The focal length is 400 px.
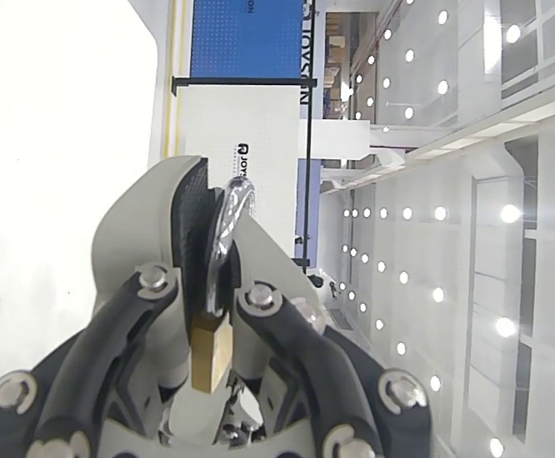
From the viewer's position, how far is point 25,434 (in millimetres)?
63

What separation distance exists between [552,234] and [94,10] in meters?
4.967

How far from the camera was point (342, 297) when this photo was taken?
7.539 metres

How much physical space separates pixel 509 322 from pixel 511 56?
9.757 feet

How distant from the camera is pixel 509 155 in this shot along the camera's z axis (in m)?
4.914

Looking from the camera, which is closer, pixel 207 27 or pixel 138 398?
pixel 138 398

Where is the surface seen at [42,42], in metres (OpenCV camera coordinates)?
(-0.212, -0.169, 0.322)

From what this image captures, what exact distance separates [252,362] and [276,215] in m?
3.005

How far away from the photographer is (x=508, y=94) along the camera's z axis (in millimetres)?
4621

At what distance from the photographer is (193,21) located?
295.3cm

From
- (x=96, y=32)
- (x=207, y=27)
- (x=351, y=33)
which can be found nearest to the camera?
(x=96, y=32)

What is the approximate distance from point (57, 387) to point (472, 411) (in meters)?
6.254

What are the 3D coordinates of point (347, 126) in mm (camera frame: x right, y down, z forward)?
(972, -1437, 5685)

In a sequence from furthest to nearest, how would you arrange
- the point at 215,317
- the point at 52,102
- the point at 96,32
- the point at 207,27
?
1. the point at 207,27
2. the point at 96,32
3. the point at 52,102
4. the point at 215,317

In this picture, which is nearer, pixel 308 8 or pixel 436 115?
pixel 308 8

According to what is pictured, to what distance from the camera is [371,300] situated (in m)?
7.452

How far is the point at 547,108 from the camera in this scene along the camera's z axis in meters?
4.001

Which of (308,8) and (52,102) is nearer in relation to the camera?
(52,102)

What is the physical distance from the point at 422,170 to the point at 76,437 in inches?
265.68

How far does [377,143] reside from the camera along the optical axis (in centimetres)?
588.1

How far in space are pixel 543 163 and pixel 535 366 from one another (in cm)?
213.2

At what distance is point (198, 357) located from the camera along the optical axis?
119 mm

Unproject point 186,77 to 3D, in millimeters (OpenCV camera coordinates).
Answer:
(-712, -1199, 3016)
